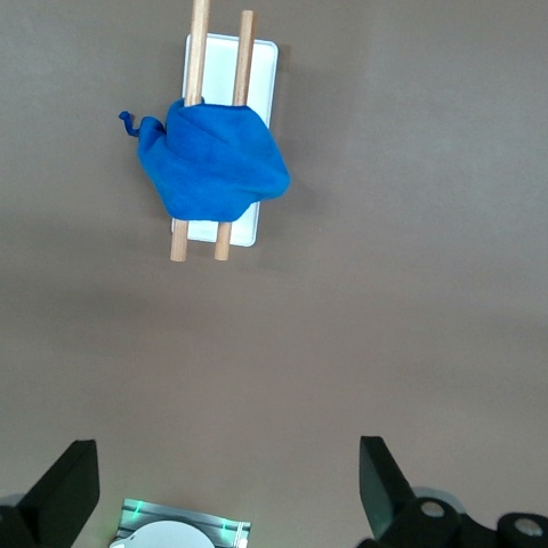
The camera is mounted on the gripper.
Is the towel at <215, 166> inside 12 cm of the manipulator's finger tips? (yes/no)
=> no
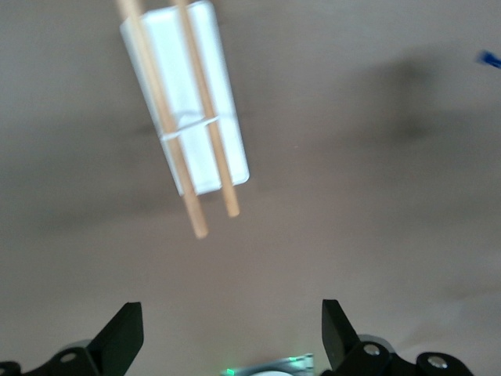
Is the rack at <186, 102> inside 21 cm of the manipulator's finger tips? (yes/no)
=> no
